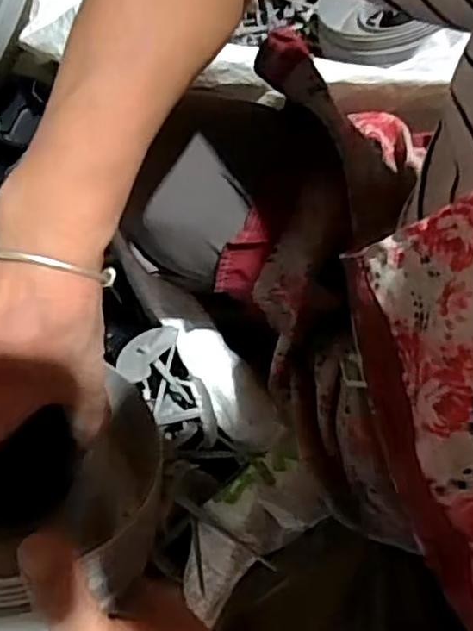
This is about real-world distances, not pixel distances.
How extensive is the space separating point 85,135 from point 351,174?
0.229m

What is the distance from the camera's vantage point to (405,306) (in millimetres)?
327

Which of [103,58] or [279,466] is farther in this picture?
[279,466]

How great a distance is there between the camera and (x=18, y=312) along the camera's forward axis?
0.913ft

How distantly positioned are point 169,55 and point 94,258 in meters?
0.102

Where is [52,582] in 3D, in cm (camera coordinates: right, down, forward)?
(-7.4, 10.4, 26.2)

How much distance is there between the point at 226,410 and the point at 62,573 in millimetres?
347

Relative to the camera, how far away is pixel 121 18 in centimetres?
28.8

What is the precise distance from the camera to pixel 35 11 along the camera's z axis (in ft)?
1.801

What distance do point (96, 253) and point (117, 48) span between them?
96 mm

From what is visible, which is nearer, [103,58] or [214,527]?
[103,58]

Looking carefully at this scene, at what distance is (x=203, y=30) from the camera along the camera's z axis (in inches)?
11.83

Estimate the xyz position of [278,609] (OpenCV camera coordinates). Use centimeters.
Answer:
(3.0, 23.7, 56.8)

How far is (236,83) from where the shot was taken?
0.539m

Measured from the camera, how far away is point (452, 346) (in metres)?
0.296

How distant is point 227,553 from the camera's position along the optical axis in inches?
21.24

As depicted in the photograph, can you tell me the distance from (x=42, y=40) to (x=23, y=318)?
34.8 cm

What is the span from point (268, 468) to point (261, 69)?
32.7 cm

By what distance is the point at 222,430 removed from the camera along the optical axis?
1.998 feet

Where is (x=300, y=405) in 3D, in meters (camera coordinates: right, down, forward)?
(0.049, 0.072, 0.565)
